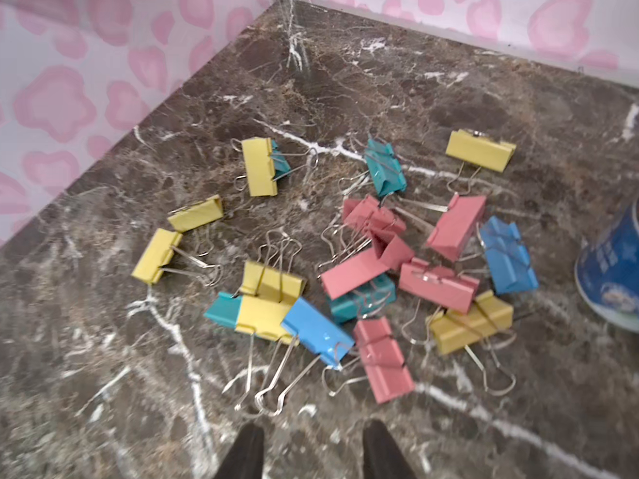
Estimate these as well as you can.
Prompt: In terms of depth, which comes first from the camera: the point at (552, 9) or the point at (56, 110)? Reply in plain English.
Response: The closer one is the point at (552, 9).

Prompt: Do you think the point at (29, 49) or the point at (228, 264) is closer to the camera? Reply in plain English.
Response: The point at (228, 264) sits closer.

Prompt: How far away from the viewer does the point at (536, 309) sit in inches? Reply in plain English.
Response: Somewhere near 9 inches.

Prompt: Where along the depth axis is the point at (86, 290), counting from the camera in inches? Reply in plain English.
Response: Around 13 inches.

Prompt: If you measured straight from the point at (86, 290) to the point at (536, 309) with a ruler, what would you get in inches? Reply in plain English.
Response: Around 16 inches, point to point.

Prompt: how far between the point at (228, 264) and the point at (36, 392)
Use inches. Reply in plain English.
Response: I'd say 8 inches.

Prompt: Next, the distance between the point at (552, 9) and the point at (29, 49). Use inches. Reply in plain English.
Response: About 23 inches.

